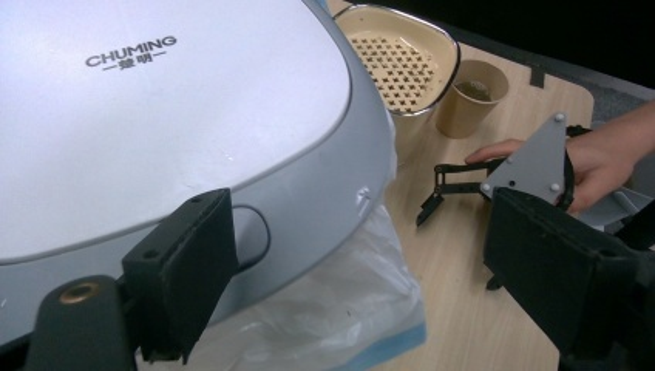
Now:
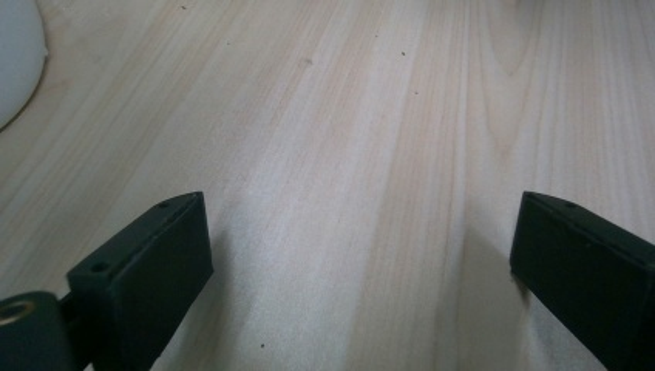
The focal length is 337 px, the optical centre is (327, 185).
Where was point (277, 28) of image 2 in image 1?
[409, 256]
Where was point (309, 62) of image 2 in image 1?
[421, 278]
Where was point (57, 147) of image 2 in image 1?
hidden
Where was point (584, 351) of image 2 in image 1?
out of view
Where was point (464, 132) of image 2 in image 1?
[474, 322]
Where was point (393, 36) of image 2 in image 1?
[454, 269]
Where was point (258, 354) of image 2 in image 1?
out of view
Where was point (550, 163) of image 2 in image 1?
[502, 341]
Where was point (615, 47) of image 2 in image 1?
hidden
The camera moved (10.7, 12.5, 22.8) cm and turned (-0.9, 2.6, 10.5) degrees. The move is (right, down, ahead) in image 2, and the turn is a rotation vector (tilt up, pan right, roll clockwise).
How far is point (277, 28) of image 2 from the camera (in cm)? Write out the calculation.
Match in image 1: (409, 256)
Lens distortion: small
With the camera's turn undone = (409, 256) rotated by (0.9, -2.6, -10.5) degrees = (404, 235)
Shift in y = 235 - 28 = 207 px
Pixels from centre = 235 - 185 = 50 px
Depth = (focal length * move down - pixels from centre * move ahead) / shift = (337 * 12.5 - 50 * 22.8) / 207 = (4212.5 - 1140) / 207 = 3072.5 / 207 = 14.8 cm
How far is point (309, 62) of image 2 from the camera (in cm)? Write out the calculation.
Match in image 1: (421, 278)
Lens distortion: small
With the camera's turn undone = (421, 278) rotated by (0.9, -2.6, -10.5) degrees = (419, 254)
Shift in y = 254 - 62 = 192 px
Pixels from centre = 254 - 185 = 69 px
Depth = (focal length * move down - pixels from centre * move ahead) / shift = (337 * 12.5 - 69 * 22.8) / 192 = (4212.5 - 1573.2) / 192 = 2639.3 / 192 = 13.7 cm
